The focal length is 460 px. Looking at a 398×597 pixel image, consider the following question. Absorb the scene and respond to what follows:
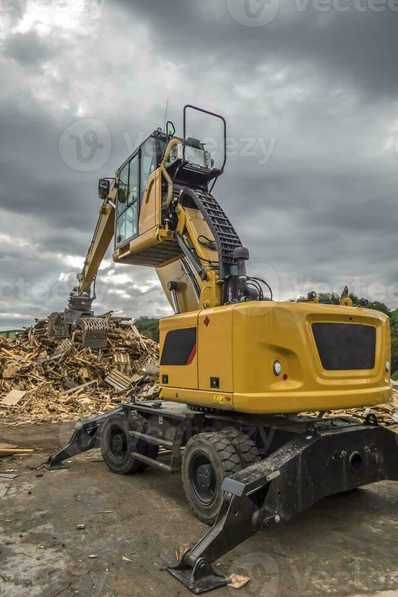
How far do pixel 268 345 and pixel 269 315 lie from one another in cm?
31

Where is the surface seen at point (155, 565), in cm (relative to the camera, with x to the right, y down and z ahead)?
(-39, 236, 407)

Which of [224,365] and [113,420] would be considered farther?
[113,420]

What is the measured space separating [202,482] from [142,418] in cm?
182

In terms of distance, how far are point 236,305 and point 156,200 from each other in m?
2.66

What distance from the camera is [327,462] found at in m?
4.75

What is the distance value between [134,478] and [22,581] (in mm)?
3049

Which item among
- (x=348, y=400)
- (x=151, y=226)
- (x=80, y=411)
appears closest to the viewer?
(x=348, y=400)

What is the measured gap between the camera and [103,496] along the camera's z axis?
5.97 meters

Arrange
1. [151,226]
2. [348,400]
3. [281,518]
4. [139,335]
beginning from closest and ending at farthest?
[281,518] → [348,400] → [151,226] → [139,335]

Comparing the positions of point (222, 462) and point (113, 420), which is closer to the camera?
point (222, 462)

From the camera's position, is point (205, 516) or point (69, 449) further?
point (69, 449)

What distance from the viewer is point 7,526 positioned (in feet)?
16.3

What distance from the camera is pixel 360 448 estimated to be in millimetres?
5082

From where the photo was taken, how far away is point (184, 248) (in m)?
6.50

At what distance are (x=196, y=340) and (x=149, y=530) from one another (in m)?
2.12

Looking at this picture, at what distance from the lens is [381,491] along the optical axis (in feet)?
20.6

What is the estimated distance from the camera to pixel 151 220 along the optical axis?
700 cm

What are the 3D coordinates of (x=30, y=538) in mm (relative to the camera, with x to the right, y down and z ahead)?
(-1708, 2426, 4656)

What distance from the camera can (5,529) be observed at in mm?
4879

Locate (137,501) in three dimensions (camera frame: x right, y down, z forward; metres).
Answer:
(-0.77, 2.55, 5.79)

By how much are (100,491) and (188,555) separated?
2.64 metres

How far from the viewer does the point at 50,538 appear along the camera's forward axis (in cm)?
464
